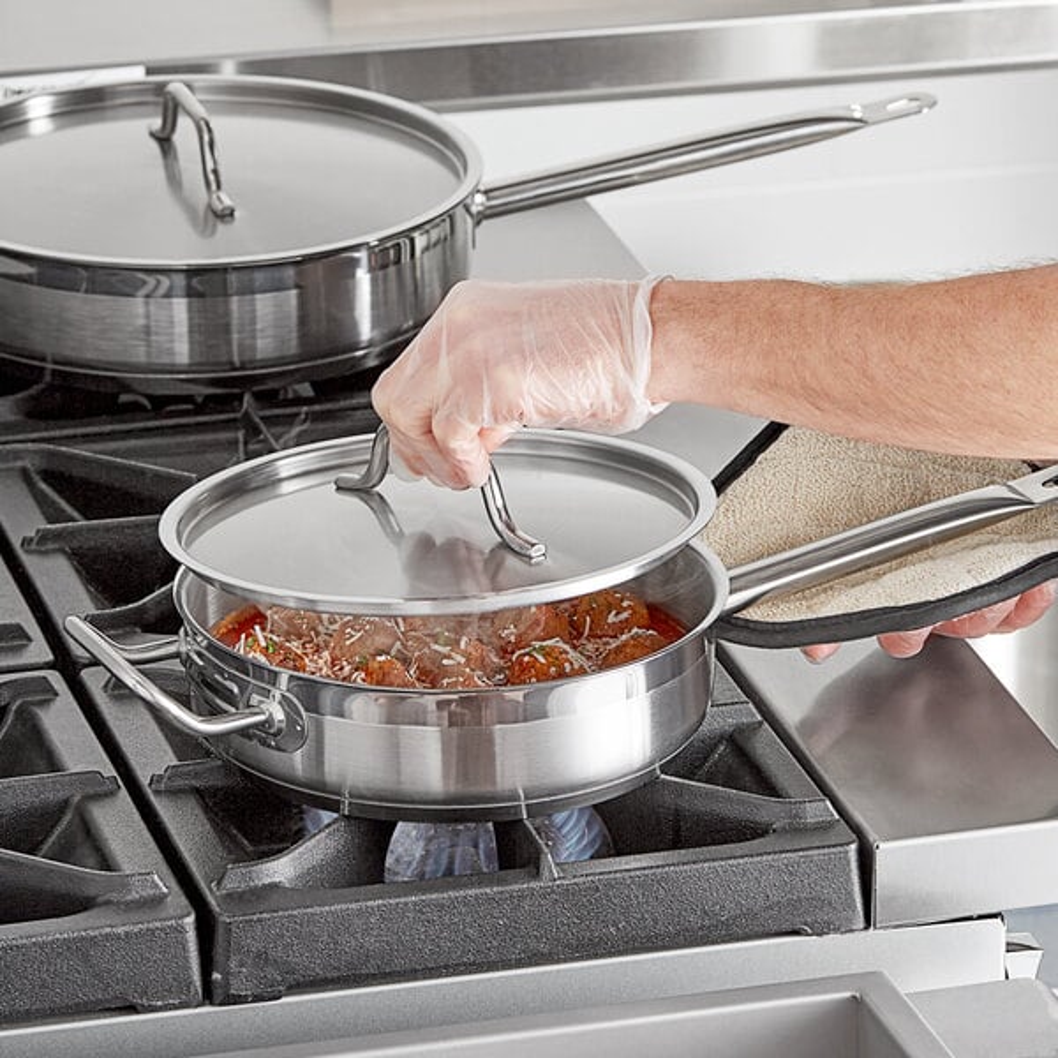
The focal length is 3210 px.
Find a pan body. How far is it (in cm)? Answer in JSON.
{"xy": [466, 725], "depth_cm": 138.5}
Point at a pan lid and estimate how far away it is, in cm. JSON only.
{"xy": [434, 526], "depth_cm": 149.1}
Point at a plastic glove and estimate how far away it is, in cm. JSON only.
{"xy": [517, 371], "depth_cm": 150.8}
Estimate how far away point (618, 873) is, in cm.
139.6
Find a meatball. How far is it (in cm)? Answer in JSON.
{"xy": [545, 663], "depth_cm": 143.5}
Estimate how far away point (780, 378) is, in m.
1.486
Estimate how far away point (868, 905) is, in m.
1.430
